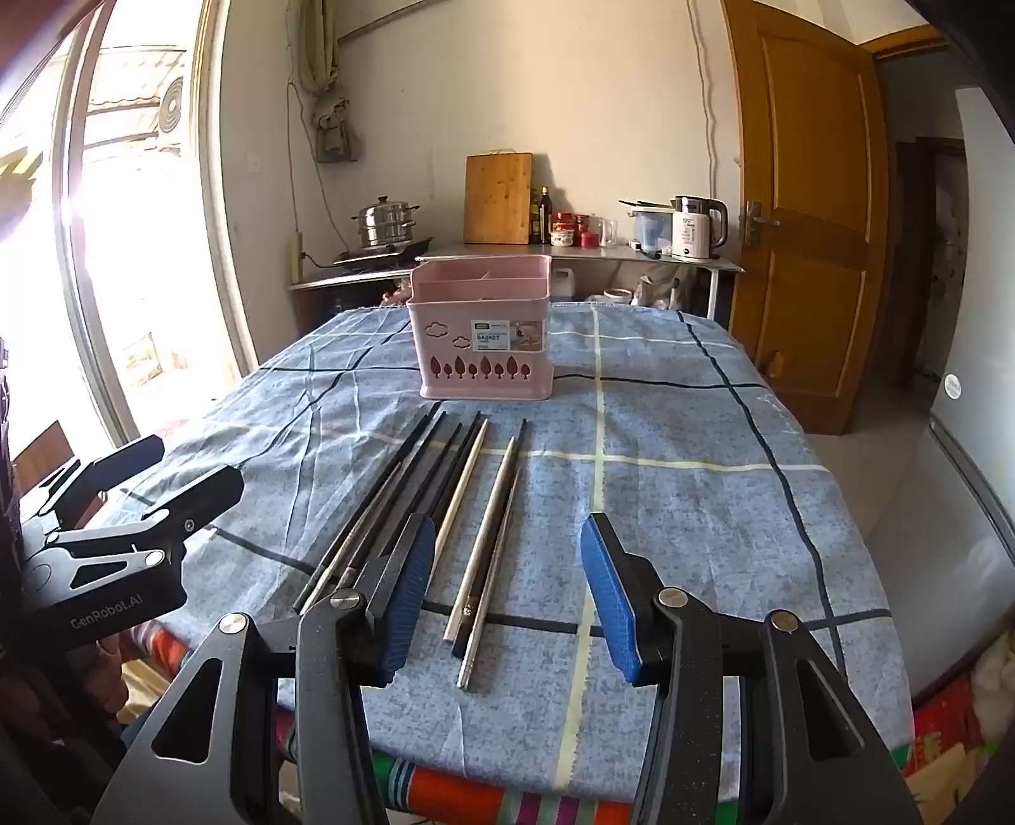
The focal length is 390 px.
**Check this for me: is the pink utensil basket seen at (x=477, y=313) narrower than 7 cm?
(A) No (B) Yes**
A

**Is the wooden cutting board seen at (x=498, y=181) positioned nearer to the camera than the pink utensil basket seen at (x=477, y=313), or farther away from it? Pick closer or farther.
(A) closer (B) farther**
B

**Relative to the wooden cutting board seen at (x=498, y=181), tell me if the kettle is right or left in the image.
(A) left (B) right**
B

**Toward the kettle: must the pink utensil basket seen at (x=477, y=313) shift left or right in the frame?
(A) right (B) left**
A

